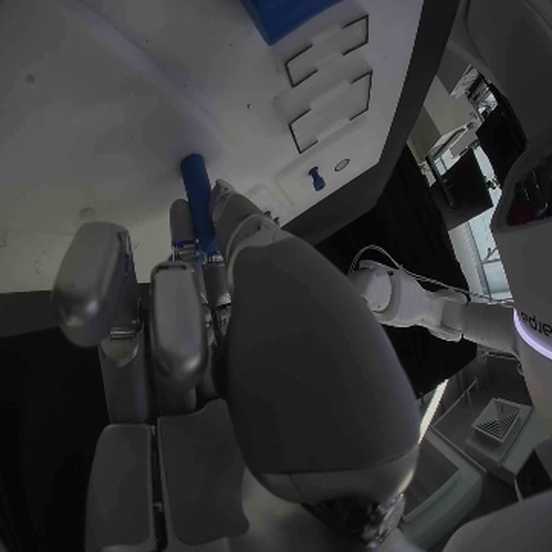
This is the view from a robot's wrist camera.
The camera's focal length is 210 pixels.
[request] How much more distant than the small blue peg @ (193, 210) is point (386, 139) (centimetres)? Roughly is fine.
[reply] 15 cm
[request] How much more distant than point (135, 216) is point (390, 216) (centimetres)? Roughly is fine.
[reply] 119 cm
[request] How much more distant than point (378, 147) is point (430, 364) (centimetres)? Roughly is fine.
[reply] 98 cm
